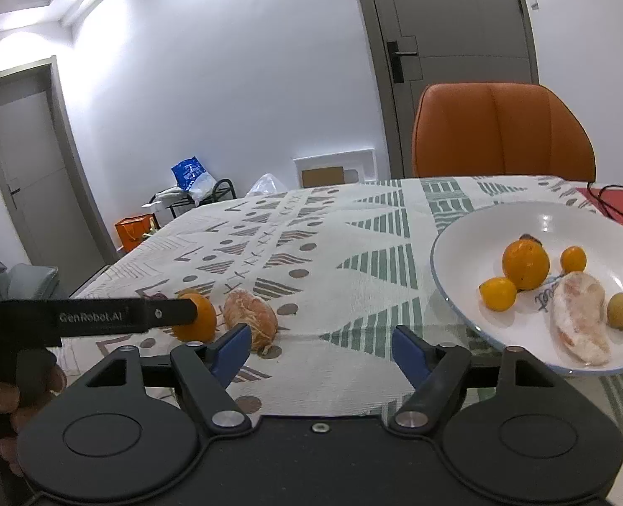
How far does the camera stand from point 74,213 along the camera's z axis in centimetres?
216.9

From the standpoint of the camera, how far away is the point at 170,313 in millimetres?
177

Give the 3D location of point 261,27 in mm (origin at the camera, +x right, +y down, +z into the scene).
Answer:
(-290, -1264, 1406)

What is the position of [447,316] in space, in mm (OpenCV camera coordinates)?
(96, 45, 203)

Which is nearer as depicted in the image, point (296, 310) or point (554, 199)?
point (296, 310)

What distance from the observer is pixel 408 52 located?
1.291 metres

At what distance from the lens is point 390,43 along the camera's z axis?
1291mm

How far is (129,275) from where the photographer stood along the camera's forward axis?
38.4cm

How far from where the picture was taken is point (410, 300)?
23.1 centimetres

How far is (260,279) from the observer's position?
0.964 ft

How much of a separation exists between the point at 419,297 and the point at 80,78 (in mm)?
3074

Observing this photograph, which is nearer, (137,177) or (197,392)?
(197,392)

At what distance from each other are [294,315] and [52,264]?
275.1cm

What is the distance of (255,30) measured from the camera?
4.659ft

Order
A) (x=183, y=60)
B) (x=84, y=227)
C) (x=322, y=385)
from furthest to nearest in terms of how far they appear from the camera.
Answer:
(x=84, y=227)
(x=183, y=60)
(x=322, y=385)

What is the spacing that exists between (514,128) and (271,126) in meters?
1.399

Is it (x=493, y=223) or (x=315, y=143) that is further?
(x=315, y=143)

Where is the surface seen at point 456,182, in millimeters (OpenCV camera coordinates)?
(217, -106, 426)

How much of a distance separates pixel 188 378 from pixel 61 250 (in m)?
2.883

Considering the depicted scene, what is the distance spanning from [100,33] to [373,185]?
2684mm

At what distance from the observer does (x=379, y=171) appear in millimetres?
1669

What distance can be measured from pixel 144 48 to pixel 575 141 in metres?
2.402

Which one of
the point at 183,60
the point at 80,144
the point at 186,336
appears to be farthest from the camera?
the point at 80,144
